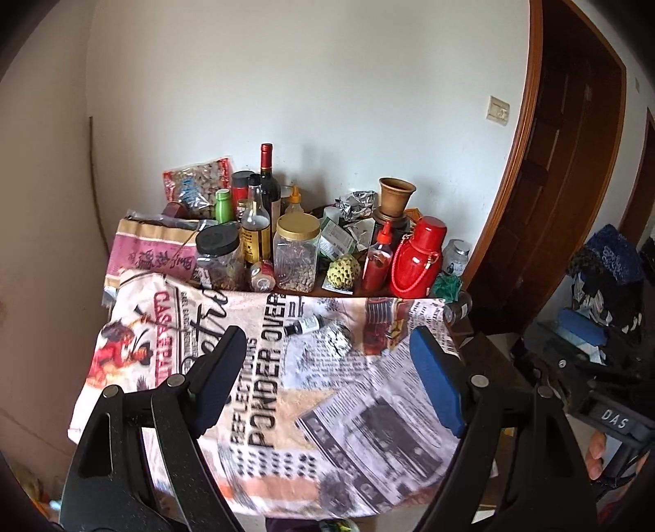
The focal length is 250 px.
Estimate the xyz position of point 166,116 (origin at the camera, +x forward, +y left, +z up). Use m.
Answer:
(0.532, 0.474, 0.434)

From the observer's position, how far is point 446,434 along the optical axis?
0.31m

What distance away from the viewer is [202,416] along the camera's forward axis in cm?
6.4

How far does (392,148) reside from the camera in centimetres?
65.9

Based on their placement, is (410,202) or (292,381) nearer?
(292,381)

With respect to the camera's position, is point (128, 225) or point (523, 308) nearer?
point (128, 225)

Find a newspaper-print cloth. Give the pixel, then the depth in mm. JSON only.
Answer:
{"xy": [262, 409], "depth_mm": 338}

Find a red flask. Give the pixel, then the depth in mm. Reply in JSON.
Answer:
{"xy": [418, 262], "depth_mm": 479}

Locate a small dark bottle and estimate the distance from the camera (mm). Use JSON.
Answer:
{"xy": [305, 325], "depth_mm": 475}

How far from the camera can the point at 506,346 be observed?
1.26 meters

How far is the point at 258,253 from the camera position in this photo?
55.7cm

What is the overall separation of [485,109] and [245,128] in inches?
28.26

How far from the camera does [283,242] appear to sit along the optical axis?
48.2cm

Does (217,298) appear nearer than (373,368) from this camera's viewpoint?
No

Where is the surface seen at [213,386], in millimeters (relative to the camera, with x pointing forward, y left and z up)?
(76, 41, -44)

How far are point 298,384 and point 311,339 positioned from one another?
9.6cm

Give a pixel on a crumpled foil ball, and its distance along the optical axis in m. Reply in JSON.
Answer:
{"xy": [338, 338], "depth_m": 0.417}

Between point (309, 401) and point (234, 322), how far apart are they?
0.21 m

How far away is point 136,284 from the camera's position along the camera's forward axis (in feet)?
1.35

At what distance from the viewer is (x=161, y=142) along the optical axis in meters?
0.58

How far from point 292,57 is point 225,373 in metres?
0.70
